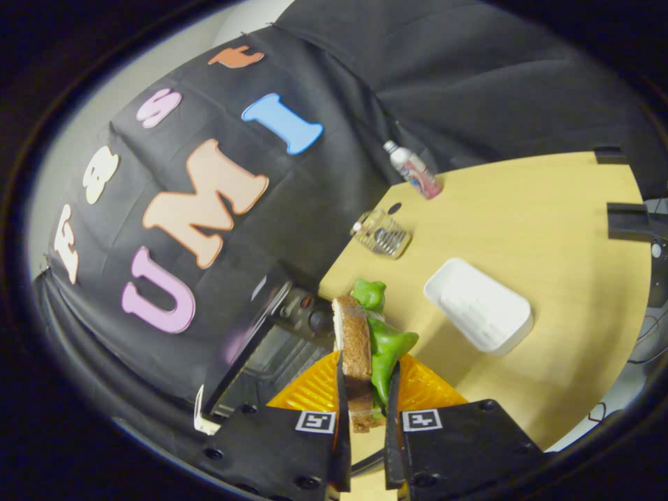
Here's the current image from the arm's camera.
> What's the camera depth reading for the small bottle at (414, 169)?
18.5 inches.
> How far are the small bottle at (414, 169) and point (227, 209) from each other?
21.4 inches.
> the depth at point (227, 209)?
25.3 inches.
